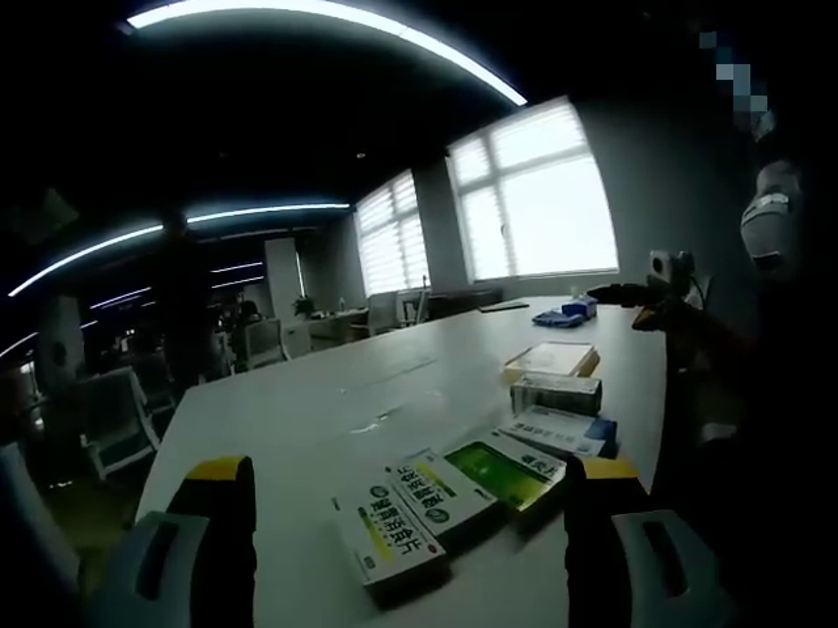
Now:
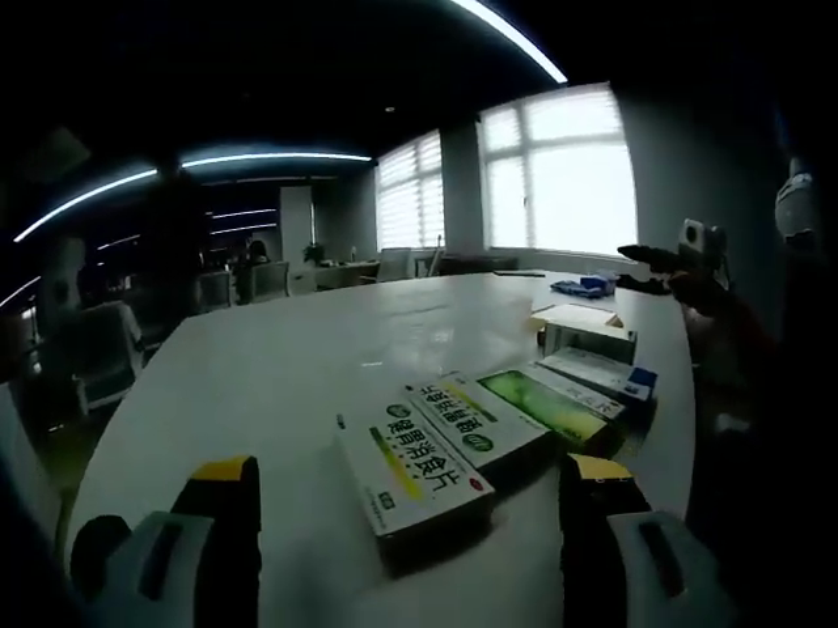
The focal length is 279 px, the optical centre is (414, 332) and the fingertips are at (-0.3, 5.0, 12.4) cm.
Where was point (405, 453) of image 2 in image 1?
[383, 526]
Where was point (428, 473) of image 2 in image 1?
[399, 541]
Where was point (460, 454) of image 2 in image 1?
[423, 525]
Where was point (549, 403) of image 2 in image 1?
[503, 473]
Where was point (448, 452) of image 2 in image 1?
[414, 524]
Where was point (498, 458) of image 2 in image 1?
[452, 527]
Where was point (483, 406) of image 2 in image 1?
[446, 482]
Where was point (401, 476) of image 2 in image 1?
[379, 545]
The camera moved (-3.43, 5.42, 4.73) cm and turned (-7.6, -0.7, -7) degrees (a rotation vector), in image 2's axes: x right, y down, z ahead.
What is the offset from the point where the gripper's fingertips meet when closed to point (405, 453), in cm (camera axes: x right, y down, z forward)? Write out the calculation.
Match in image 1: (383, 526)
Lens distortion: too large to triangulate
Depth by eye: about 15.3 cm
Right of the camera: about -0.5 cm
Down from the camera: about 7.1 cm
Offset = (right, down, depth) - fingertips = (-0.5, 7.1, 15.3) - (-0.3, 5.0, 12.4) = (-0.2, 2.1, 2.9) cm
Between the fingers? no
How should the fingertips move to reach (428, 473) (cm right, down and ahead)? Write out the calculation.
Match in image 1: (399, 541)
Lens distortion: too large to triangulate
Depth by eye: about 13.5 cm
Right of the camera: about 0.7 cm
Down from the camera: about 7.5 cm
Offset = (right, down, depth) - fingertips = (0.7, 7.5, 13.5) - (-0.3, 5.0, 12.4) = (1.0, 2.5, 1.1) cm
Between the fingers? no
